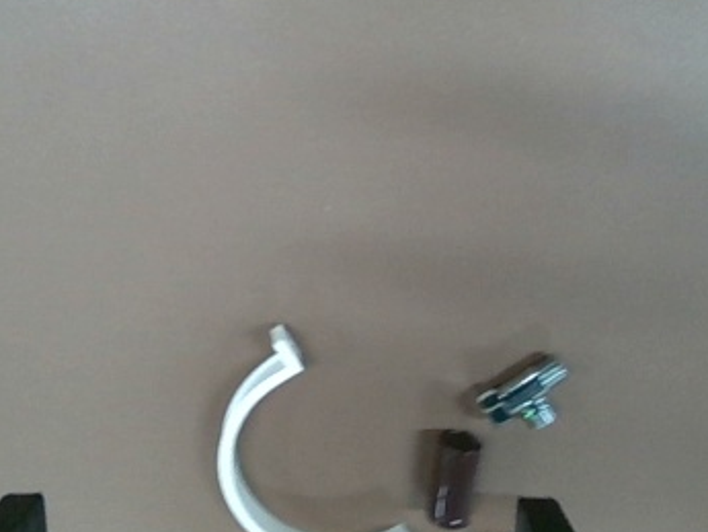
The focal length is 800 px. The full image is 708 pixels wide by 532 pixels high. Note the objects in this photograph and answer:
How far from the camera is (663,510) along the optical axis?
1.917 feet

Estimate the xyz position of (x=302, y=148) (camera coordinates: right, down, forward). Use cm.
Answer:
(-3.2, -7.2, 48.7)

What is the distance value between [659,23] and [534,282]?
0.577 ft

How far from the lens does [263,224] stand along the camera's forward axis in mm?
500

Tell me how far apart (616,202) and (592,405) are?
0.470 ft

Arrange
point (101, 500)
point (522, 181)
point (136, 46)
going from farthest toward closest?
point (101, 500) → point (522, 181) → point (136, 46)

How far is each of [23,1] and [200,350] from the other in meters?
0.239

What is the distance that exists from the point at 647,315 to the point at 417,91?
0.216m

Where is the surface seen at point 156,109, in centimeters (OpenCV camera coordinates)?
(-11.9, -9.4, 47.4)

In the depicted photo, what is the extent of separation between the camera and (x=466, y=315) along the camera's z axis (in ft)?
1.729

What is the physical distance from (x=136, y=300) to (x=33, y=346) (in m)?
0.075

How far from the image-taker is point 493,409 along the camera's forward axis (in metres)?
0.527

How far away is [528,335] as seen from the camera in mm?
534

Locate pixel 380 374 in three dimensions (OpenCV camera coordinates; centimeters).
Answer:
(1.7, 7.2, 53.6)

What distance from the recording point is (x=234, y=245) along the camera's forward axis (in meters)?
0.502

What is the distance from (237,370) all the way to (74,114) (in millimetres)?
193

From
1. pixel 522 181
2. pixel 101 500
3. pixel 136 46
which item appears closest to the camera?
pixel 136 46

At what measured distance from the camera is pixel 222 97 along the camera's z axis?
47.4cm

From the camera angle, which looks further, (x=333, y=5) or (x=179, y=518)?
(x=179, y=518)

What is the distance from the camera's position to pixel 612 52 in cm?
48.2

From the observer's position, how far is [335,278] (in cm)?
51.4

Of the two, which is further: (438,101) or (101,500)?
(101,500)
